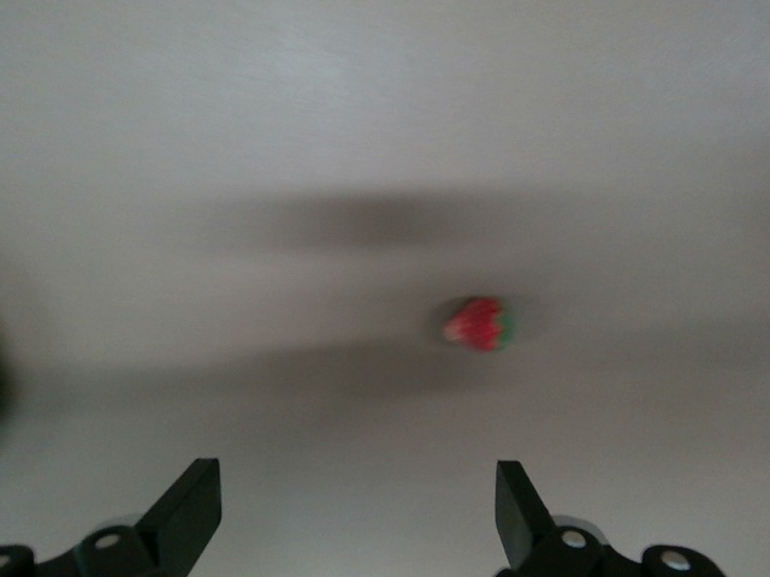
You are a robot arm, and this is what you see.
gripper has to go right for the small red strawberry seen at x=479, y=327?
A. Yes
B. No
A. Yes
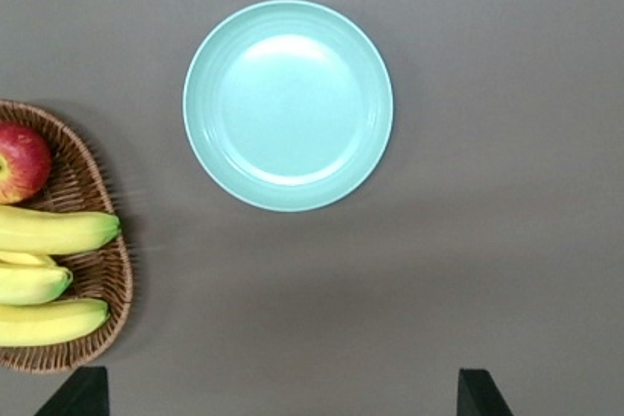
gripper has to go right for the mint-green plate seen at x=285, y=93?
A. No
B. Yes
A. No
